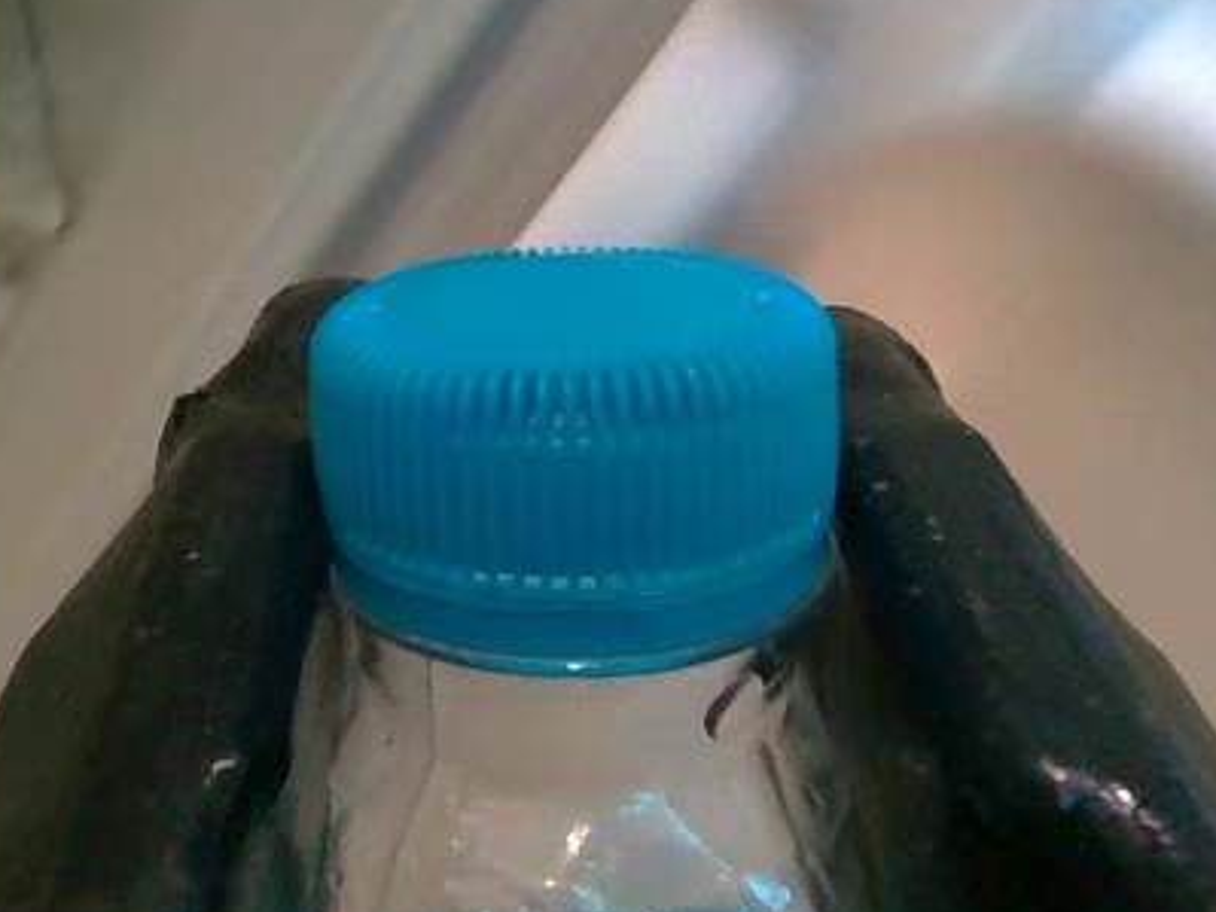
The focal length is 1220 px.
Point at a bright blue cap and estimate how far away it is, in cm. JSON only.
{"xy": [577, 449], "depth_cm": 6.2}
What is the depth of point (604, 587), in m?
0.063
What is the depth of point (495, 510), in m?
0.063
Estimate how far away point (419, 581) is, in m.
0.066
